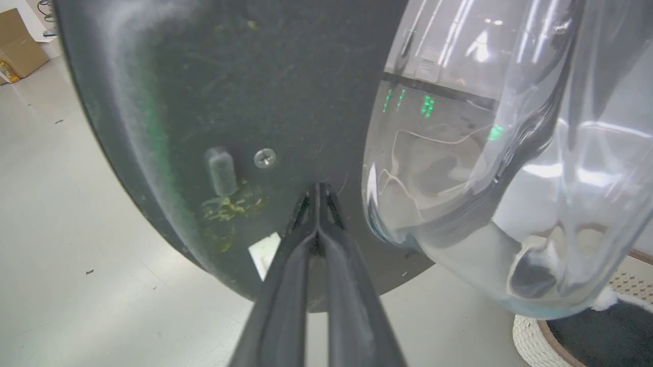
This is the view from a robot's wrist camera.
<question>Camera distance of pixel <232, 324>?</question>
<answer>0.546 m from the camera.</answer>
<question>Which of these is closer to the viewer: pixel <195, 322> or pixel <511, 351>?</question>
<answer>pixel <511, 351></answer>
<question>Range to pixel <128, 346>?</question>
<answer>About 0.518 m.</answer>
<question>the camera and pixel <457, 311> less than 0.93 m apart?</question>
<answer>Yes</answer>
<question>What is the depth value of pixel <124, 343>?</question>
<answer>Maybe 0.518 m.</answer>
